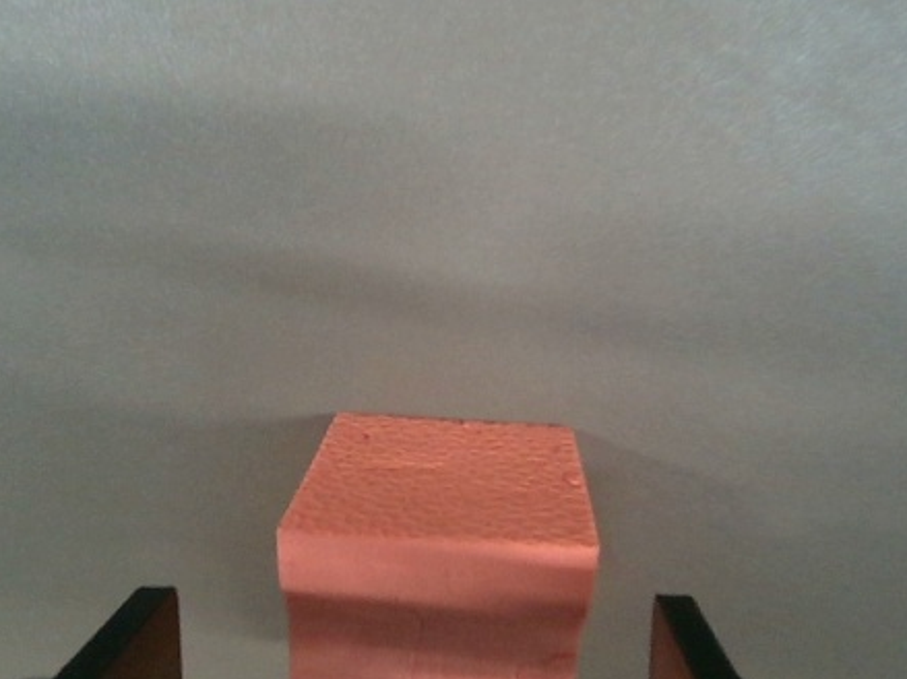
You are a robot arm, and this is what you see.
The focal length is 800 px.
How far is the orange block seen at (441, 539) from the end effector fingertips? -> 33 millimetres
